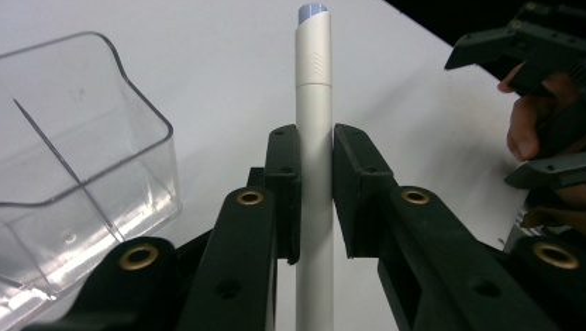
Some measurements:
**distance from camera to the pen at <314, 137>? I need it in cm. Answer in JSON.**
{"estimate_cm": 9.5}

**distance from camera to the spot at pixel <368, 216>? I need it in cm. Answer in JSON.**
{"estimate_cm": 7.8}

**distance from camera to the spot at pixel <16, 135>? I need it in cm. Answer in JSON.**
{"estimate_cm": 14.1}

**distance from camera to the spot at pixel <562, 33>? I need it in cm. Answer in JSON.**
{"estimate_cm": 20.1}

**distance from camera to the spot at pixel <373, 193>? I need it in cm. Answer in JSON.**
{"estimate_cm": 7.6}

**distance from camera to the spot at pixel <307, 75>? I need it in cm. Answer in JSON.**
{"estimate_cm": 9.4}

